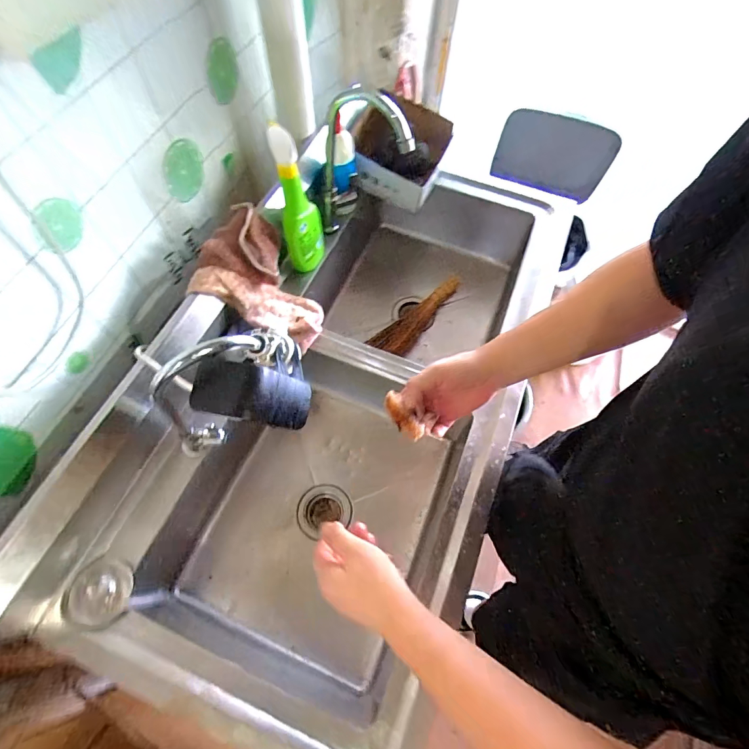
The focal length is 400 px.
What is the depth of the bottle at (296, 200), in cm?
74.7
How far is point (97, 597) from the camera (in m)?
0.574
